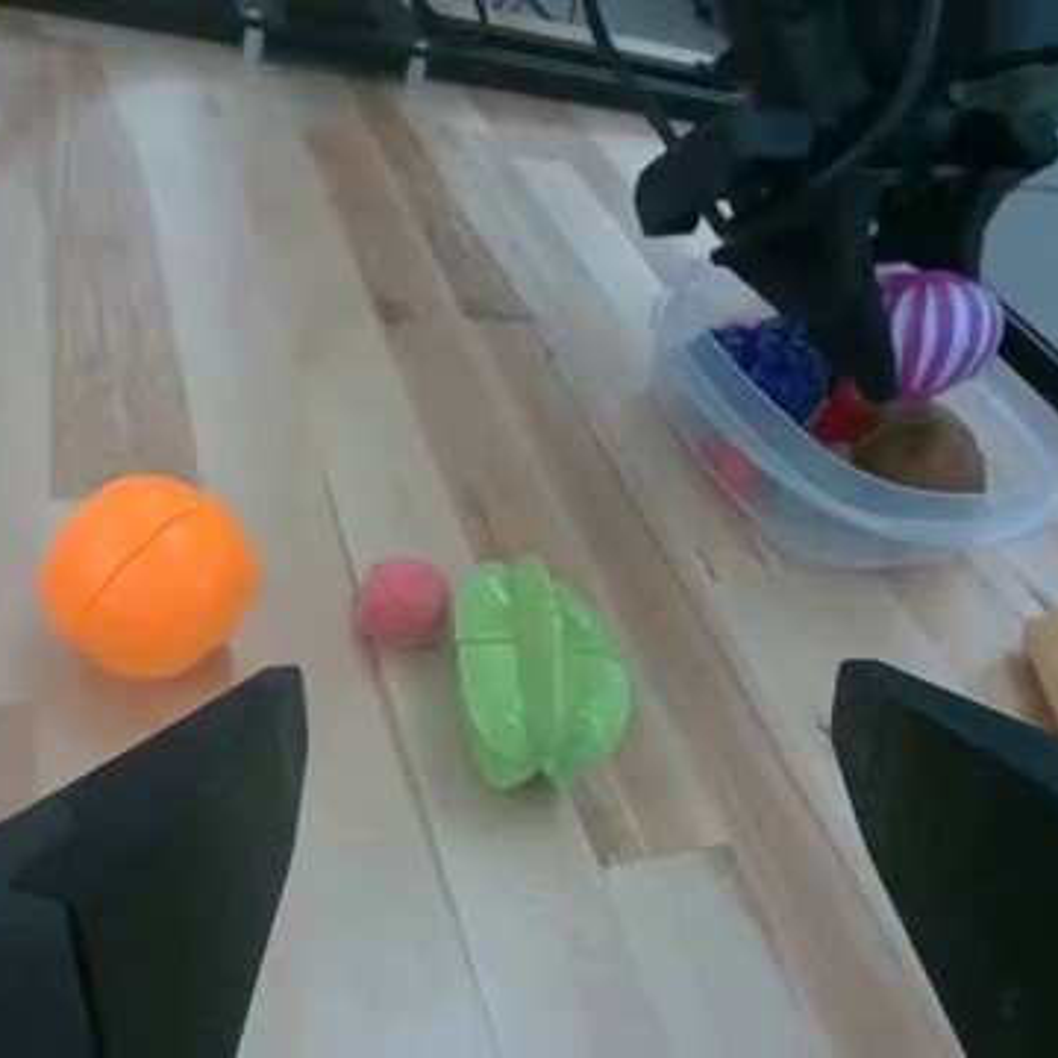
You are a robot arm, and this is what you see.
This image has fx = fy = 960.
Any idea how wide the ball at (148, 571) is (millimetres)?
approx. 48 mm

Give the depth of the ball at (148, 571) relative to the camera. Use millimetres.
approx. 230 mm

